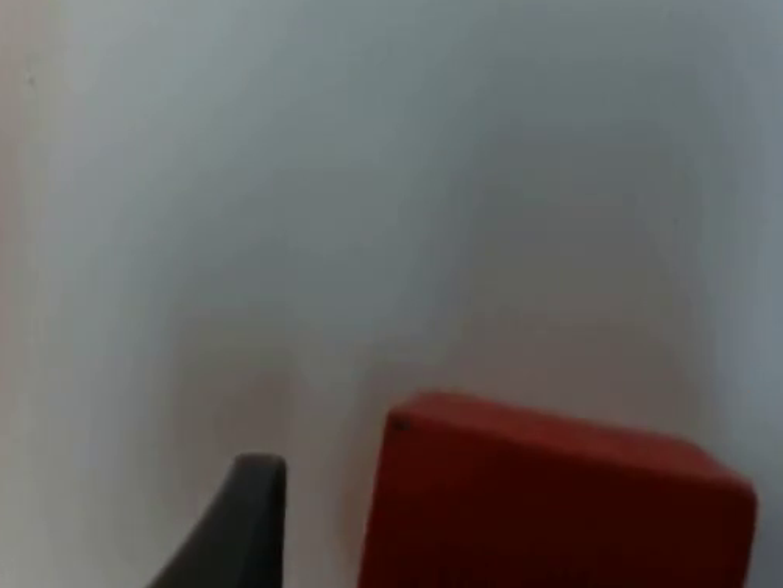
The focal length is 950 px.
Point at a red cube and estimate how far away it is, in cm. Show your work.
Position in the image: (512, 512)
Endpoints: (373, 505), (755, 505)
Size in pixels = 755 − 373 = 382 px
Actual size ≈ 4.8 cm
Distance = focal length × actual size ÷ size in pixels = 950 × 4.8 ÷ 382 = 11.9 cm
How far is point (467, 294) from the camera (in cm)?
18.3
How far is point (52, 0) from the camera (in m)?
0.207
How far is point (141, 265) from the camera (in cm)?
19.8
